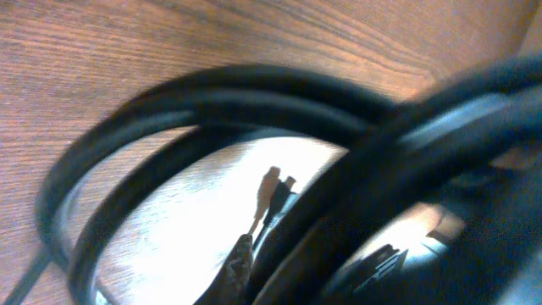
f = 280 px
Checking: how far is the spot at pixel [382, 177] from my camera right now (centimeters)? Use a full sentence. Relative to the camera, the spot at pixel [382, 177] sits at a depth of 6.7 centimeters.
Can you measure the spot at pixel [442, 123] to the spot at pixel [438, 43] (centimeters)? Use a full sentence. The spot at pixel [438, 43] lies at a distance from the spot at pixel [442, 123] of about 36.9 centimeters.
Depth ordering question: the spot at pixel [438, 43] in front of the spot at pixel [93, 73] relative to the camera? no
